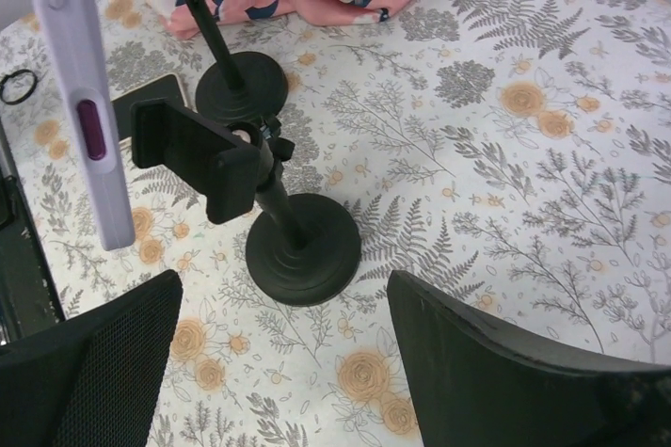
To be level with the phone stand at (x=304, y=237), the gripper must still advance 153 mm.
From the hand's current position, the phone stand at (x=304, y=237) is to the right.
